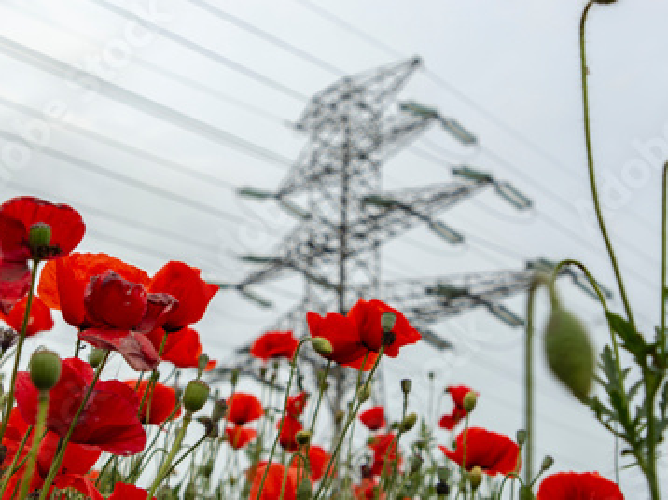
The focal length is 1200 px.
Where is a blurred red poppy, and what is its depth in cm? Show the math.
Pixel: (94, 416)
Edges: (17, 379), (144, 433)
Apparent span = √((144 - 17)² + (433 - 379)²) = 138 px
Real span ≈ 4.8 cm
Distance from the camera = focal length · real span / apparent span = 1200 · 4.8 / 138 = 41.7 cm
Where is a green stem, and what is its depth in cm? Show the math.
Pixel: (592, 174)
Edges: (588, 2), (633, 323)
Apparent span = √((633 - 588)² + (323 - 2)²) = 324 px
Real span ≈ 8.5 cm
Distance from the camera = focal length · real span / apparent span = 1200 · 8.5 / 324 = 31.5 cm
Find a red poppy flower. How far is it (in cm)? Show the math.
Pixel: (107, 305)
Edges: (49, 263), (157, 357)
Apparent span = √((157 - 49)² + (357 - 263)²) = 143 px
Real span ≈ 5.0 cm
Distance from the camera = focal length · real span / apparent span = 1200 · 5.0 / 143 = 42.0 cm
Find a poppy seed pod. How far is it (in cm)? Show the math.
Pixel: (570, 351)
Edges: (555, 305), (583, 400)
Apparent span = √((583 - 555)² + (400 - 305)²) = 99 px
Real span ≈ 2.4 cm
Distance from the camera = focal length · real span / apparent span = 1200 · 2.4 / 99 = 29.1 cm
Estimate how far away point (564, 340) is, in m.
0.287
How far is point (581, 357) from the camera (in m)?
0.285
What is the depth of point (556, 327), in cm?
29.0
